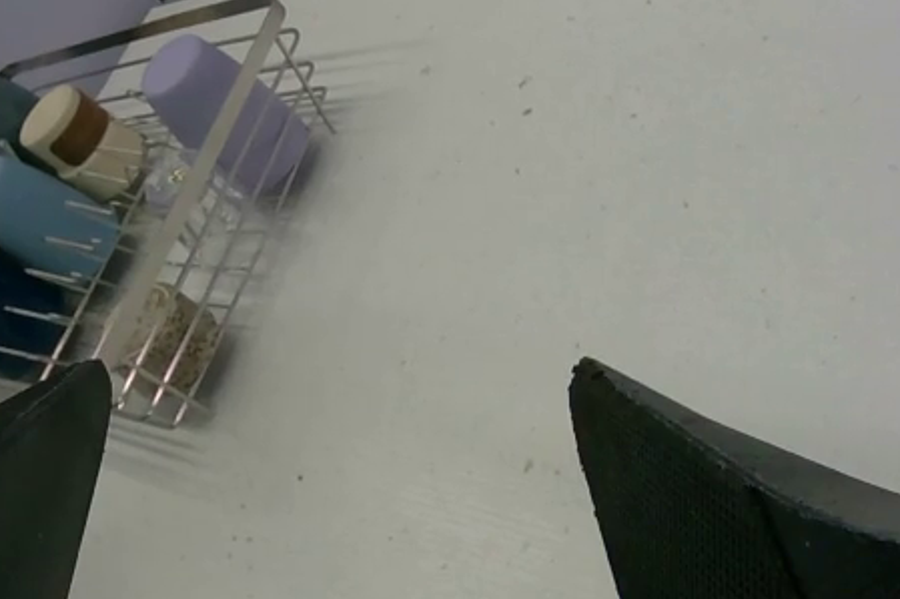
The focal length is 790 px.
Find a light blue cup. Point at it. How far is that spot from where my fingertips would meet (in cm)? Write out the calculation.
Where the fingertips would meet: at (335, 360), depth ~ 14.9 cm
Light blue cup: at (35, 217), depth ~ 59.9 cm
Ahead = object depth - fingertip depth = 59.9 - 14.9 = 45.0 cm
Right of the fingertips ~ -23.3 cm
Down from the fingertips ~ -5.4 cm
Distance = sqrt(ahead**2 + right**2 + down**2) = sqrt(45.0**2 + (-23.3)**2 + (-5.4)**2) = 51.0 cm
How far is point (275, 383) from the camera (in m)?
0.50
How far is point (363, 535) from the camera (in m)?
0.41
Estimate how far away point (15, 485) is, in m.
0.11
